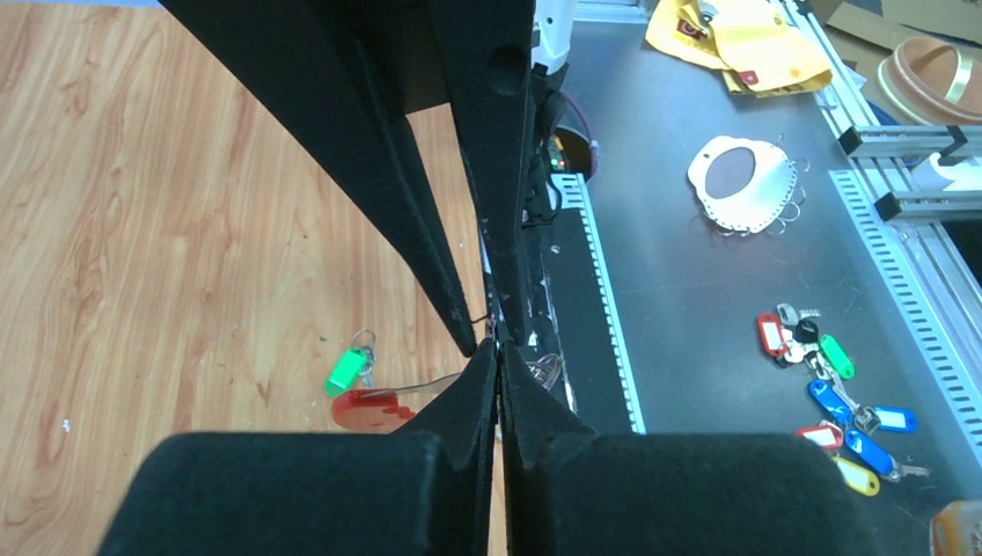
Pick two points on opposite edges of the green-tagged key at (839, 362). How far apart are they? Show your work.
True span ≈ 4.9 cm
Endpoints: (822, 336), (851, 378)
Apparent span = √((851 − 822)² + (378 − 336)²) = 51 px
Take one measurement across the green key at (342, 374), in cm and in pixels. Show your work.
True span ≈ 4.8 cm
Endpoints: (327, 393), (364, 350)
Apparent span = √((364 − 327)² + (393 − 350)²) = 57 px
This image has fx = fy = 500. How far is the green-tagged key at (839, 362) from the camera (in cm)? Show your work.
Depth = focal length × true span ÷ apparent span = 500 × 4.9 ÷ 51 = 48.0 cm
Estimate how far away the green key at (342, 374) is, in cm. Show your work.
Depth = focal length × true span ÷ apparent span = 500 × 4.8 ÷ 57 = 42.1 cm
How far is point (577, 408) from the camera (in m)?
0.457
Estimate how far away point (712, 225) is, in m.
0.581
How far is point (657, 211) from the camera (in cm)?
57.9
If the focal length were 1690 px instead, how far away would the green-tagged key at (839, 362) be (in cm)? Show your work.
Depth = focal length × true span ÷ apparent span = 1690 × 4.9 ÷ 51 = 162.4 cm
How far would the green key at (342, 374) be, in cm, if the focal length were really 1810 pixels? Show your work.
Depth = focal length × true span ÷ apparent span = 1810 × 4.8 ÷ 57 = 152.4 cm
